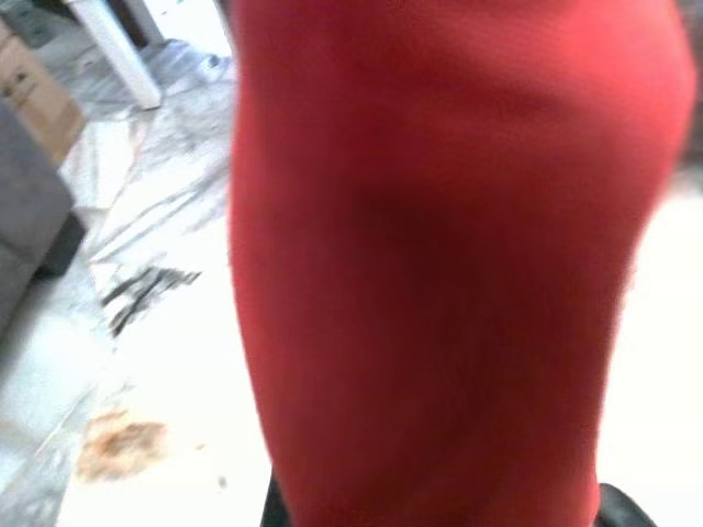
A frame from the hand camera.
In this image, the depth of the surface at [97, 324] is roughly 88 centimetres.
From the lens, the surface at [634, 237] is about 7 centimetres away.
The camera sees the surface at [36, 352] at a depth of 86 centimetres.
When the surface at [78, 421] and the surface at [123, 167] are compared by camera distance, the farther is the surface at [123, 167].
The direct distance between the surface at [36, 352] and the surface at [48, 339] works out to 3 centimetres.
The distance between the lens and the surface at [104, 21] is 99 centimetres.
